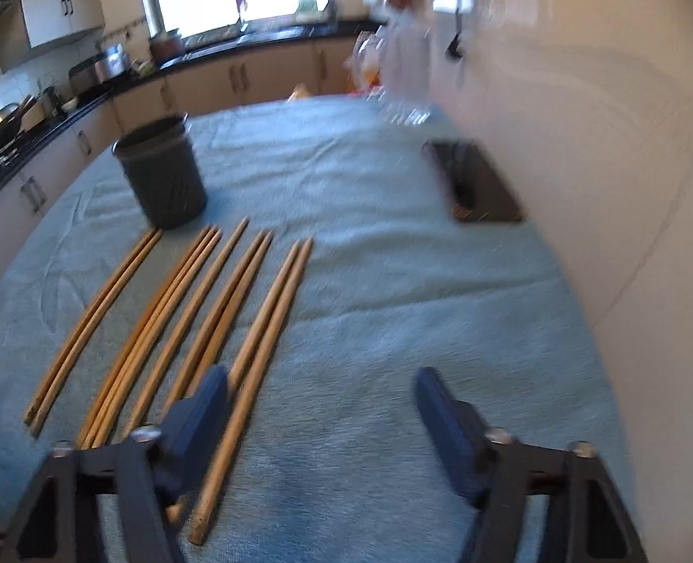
Prompt: What is the depth value of the holder at (162,177)? In m, please. Format: JSON
Response: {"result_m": 0.248}

Prompt: Which of these is closer to the viewer: the chopsticks at (269,332) or the surface at (424,216)? Format: JSON
Response: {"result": "chopsticks at (269,332)"}

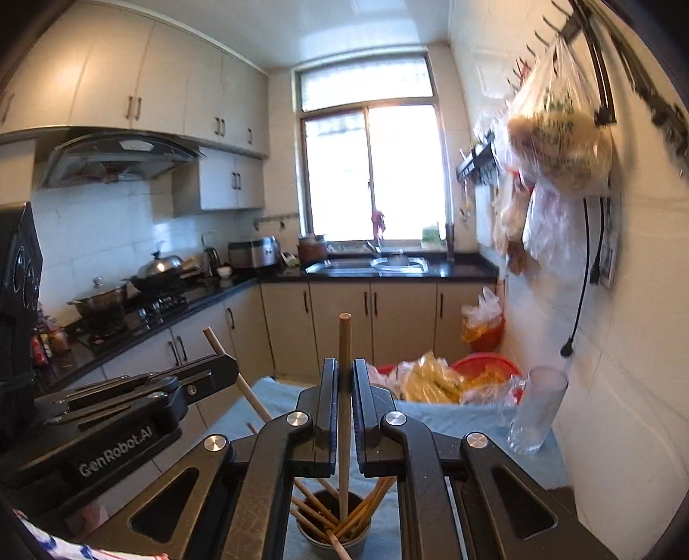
Prompt: What is the depth value of the wooden chopstick at (344,365)? In m, please. Format: JSON
Response: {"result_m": 0.112}

Prompt: Which of these is closer to the viewer: the surface at (457,341) or the surface at (521,365)? Format: JSON
Response: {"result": "surface at (521,365)"}

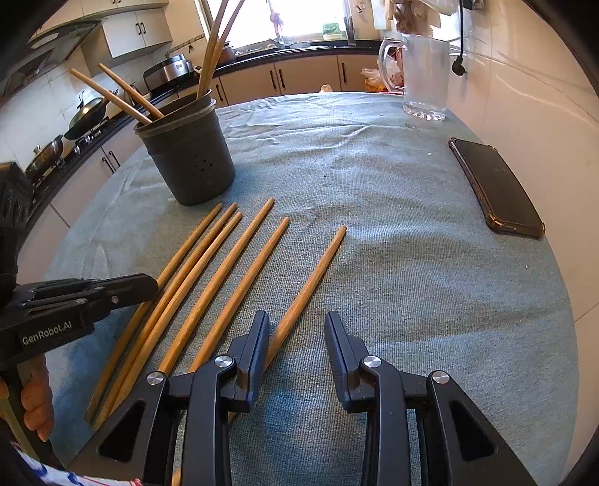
Prompt: What is the depth value of the grey-green cloth at (412,292)? In m, please. Format: JSON
Response: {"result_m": 0.128}

Prompt: Which of these is closer to the viewer: the dark perforated holder at (191,161) or the surface at (193,362)? Format: JSON
Response: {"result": "surface at (193,362)"}

